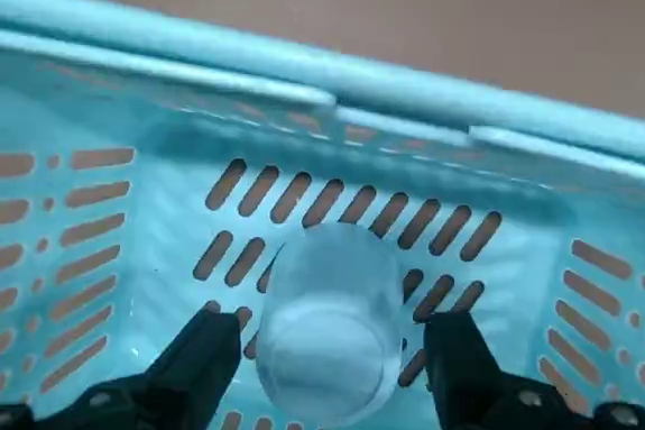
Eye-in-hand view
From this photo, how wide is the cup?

5.7 centimeters

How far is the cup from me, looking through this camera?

15.8 centimeters

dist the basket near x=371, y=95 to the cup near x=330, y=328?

9.9 centimeters

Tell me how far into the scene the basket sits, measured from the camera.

9.0 centimeters

